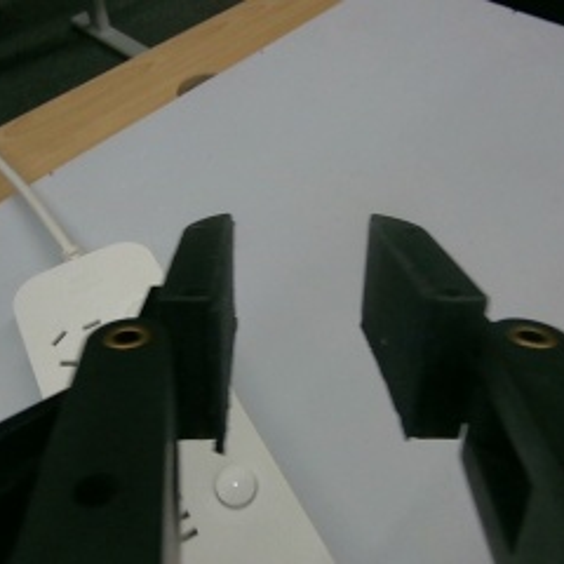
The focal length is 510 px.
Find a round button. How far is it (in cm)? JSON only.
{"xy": [236, 487], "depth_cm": 18.1}
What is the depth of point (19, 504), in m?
0.068
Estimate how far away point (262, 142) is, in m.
0.345
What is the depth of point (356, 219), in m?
0.301
